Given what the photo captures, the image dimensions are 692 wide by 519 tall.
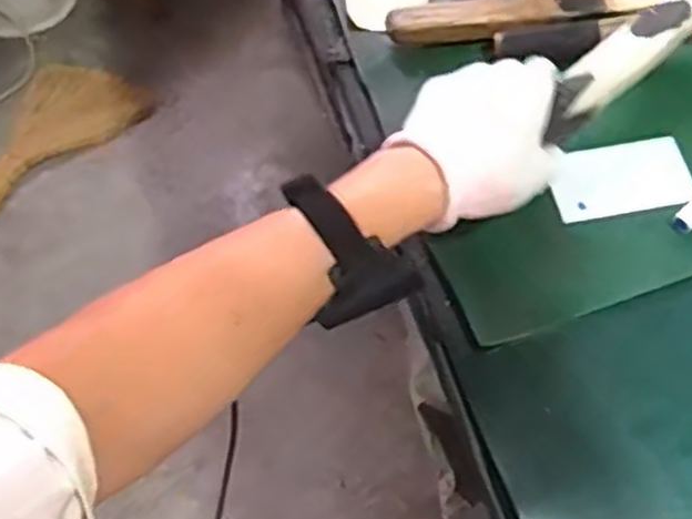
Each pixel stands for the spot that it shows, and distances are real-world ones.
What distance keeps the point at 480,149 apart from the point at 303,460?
0.875m

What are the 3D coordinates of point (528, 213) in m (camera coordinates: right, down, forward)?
(0.128, -0.032, 0.556)

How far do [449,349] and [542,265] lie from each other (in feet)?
0.284

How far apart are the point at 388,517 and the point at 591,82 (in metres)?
0.827

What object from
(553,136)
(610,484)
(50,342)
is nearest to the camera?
(50,342)

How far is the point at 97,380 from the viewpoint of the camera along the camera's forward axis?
0.421m

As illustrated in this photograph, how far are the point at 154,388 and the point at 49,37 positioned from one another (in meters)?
1.440

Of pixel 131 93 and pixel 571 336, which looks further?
pixel 131 93

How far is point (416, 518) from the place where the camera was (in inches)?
47.72

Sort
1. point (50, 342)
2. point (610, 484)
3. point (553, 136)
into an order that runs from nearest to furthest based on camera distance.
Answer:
point (50, 342) < point (610, 484) < point (553, 136)

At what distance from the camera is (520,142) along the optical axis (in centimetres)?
48.2

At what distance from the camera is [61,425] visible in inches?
15.40

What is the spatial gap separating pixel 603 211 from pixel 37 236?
1206 millimetres

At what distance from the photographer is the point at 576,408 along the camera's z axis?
49.9 cm

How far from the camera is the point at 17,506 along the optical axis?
33.8 centimetres

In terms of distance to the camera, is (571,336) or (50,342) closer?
(50,342)

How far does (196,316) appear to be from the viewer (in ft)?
1.426

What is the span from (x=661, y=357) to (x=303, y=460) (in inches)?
32.73

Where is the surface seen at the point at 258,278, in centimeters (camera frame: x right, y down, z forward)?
(-4.5, 1.0, 44.1)

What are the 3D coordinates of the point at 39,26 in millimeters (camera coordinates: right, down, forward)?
(-614, -474, 1707)

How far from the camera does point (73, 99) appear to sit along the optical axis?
5.222ft

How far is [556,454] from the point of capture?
0.494m
